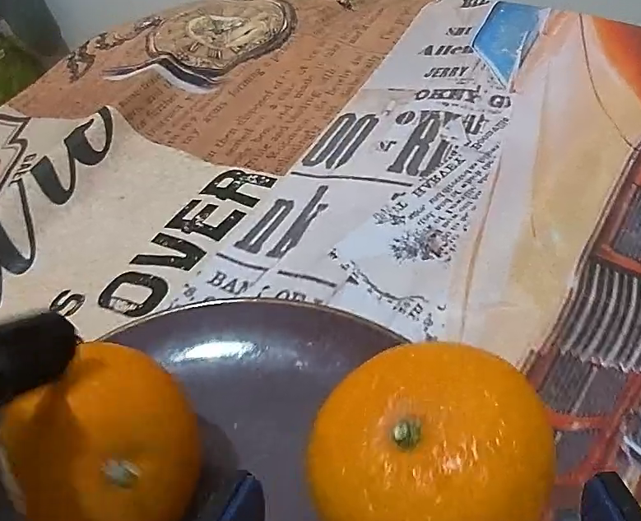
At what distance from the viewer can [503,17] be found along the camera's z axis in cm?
36.9

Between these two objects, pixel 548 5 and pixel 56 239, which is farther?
pixel 548 5

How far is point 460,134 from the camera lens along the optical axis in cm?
28.6

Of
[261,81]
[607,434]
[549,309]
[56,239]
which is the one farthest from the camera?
[261,81]

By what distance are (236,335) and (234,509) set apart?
0.341 feet

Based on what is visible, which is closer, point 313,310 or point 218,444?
point 218,444

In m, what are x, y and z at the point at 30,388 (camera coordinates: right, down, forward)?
(-0.073, 0.027, 0.108)

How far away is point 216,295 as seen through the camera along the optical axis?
0.237m

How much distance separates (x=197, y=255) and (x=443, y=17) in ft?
0.994

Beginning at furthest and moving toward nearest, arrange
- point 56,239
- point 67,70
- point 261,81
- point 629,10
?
point 629,10 > point 67,70 > point 261,81 > point 56,239

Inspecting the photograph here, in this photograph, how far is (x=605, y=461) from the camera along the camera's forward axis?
0.467 feet

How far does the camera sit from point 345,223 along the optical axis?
0.843 ft

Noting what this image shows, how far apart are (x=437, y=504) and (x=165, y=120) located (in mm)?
324

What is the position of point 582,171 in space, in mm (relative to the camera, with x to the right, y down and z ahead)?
(133, -51, 237)

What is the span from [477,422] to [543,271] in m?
0.118

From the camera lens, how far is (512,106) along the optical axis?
0.955ft

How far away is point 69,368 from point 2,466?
0.040 metres

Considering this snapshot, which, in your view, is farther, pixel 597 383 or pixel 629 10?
pixel 629 10

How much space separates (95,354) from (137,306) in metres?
0.097

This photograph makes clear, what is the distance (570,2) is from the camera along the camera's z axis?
934mm

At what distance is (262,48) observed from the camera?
39.6cm

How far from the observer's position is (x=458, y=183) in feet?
0.854

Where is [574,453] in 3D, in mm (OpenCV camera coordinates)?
(85, 64, 147)
